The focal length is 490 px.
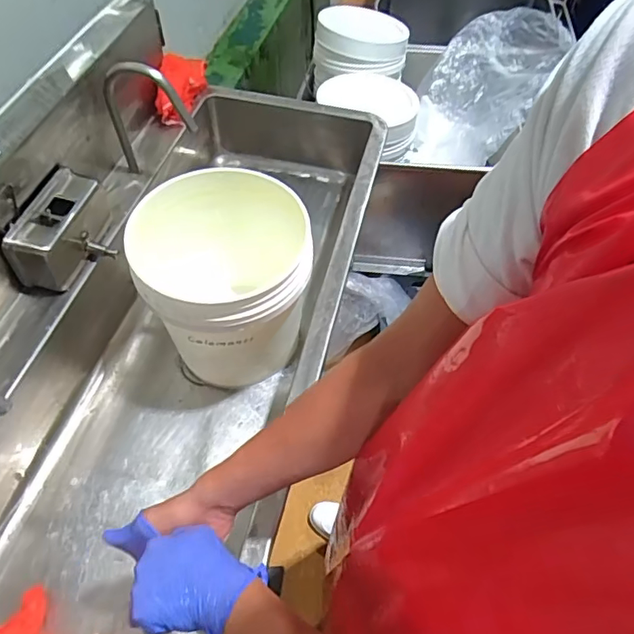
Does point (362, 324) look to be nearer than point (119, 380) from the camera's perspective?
No

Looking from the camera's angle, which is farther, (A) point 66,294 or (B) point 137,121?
(B) point 137,121

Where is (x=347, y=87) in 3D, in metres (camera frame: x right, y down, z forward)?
(0.095, -0.710, 1.532)

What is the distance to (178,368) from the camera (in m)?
1.014

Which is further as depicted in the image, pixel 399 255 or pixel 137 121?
pixel 399 255

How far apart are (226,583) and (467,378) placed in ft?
0.992

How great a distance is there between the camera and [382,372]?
458mm

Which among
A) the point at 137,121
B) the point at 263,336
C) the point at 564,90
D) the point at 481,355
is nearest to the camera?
the point at 564,90

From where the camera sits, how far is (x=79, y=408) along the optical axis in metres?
1.012

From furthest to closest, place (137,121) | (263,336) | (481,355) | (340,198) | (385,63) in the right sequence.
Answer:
(385,63) > (340,198) > (137,121) > (263,336) > (481,355)

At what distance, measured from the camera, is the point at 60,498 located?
858 mm

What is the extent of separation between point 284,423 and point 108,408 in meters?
0.593

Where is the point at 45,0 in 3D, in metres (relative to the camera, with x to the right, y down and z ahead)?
(-0.582, -0.679, 1.061)

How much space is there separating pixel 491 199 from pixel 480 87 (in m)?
1.528

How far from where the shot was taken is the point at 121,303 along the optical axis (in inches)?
40.24

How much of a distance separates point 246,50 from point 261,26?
0.574 ft

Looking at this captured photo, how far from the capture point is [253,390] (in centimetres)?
99.4

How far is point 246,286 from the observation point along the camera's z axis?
43.92 inches

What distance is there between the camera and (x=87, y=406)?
3.227 ft

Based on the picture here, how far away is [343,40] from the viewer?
4.996ft

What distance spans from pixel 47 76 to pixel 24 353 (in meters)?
0.462

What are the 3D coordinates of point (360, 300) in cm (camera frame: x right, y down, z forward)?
(14.0, -5.4, 161.2)

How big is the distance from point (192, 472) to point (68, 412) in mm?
305
